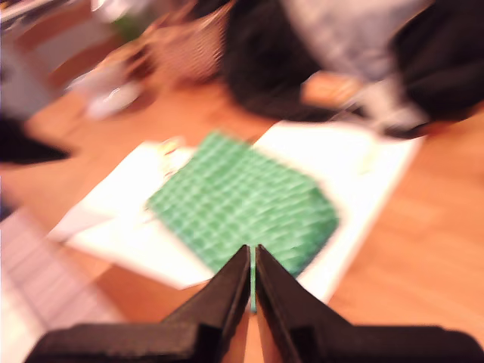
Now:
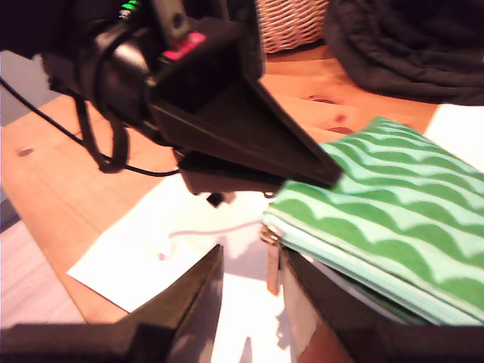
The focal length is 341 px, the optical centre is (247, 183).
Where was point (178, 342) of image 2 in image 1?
on the gripper
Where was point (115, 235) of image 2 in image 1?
[81, 211]
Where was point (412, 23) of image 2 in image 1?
[272, 65]
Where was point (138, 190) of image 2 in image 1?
[95, 183]
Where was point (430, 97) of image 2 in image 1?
[273, 117]
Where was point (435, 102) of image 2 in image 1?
[276, 120]
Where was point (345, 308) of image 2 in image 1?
on the gripper
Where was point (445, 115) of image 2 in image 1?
[277, 129]
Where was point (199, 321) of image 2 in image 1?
on the gripper
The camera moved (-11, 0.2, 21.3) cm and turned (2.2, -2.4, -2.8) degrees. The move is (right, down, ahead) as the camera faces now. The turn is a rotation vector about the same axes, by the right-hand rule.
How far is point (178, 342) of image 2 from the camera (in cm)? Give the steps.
Same point in image 1: it moves with the camera, so can't triangulate
Depth ≈ 7.7 cm
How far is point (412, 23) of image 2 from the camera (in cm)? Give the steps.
Same point in image 1: (272, 65)
Lens distortion: small
Corrected for the turn = (272, 65) rotated by (-2.2, 2.4, 2.8) degrees = (291, 81)
Parallax in x = 291 - 412 = -121 px
Pixels from centre = 291 - 247 = 44 px
Depth = (focal length * move right - pixels from centre * move ahead) / parallax = (341 * (-11) - 44 * 21.3) / (-121) = (-3751 - 937.2) / (-121) = -4688.2 / (-121) = 38.7 cm
